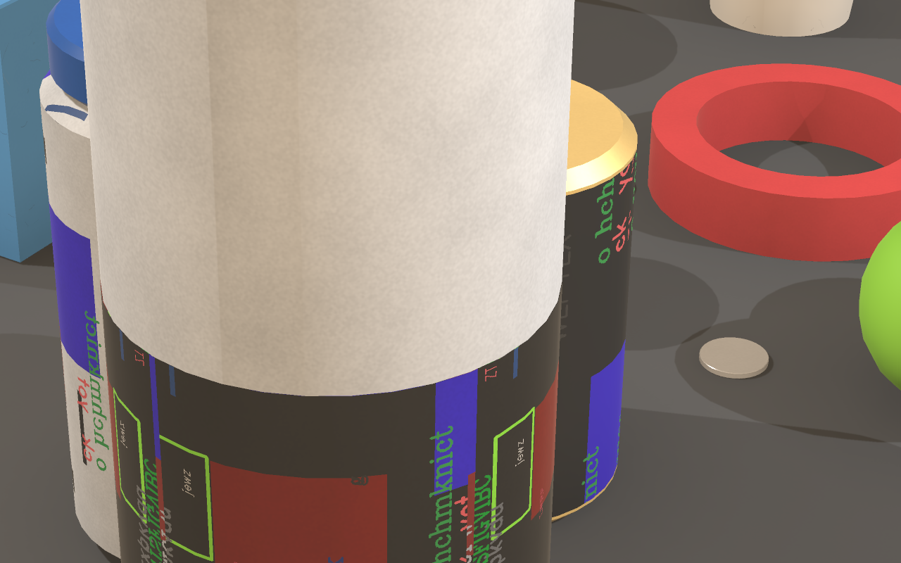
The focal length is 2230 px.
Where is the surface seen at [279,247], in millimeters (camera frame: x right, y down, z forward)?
(-29, -6, 376)

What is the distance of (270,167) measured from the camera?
0.369 m

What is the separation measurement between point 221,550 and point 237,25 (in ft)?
0.349

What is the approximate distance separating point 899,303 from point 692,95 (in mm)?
183

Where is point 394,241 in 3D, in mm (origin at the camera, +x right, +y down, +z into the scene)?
(-9, -7, 377)

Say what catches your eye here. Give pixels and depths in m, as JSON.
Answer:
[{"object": "coin", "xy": [733, 357], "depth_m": 0.693}]

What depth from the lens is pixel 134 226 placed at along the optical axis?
1.281 feet

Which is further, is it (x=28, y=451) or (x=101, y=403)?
(x=28, y=451)

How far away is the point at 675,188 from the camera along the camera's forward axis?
0.768 metres

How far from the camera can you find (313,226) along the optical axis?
37.3 centimetres

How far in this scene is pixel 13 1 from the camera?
0.702 m

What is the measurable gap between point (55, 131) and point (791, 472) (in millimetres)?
237

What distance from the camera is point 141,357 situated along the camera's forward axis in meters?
0.404

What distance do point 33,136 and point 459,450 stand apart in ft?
1.184

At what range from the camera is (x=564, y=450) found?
1.983 feet

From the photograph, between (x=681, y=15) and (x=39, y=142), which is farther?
(x=681, y=15)

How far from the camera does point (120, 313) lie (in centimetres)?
40.7

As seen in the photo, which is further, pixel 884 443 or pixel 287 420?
pixel 884 443
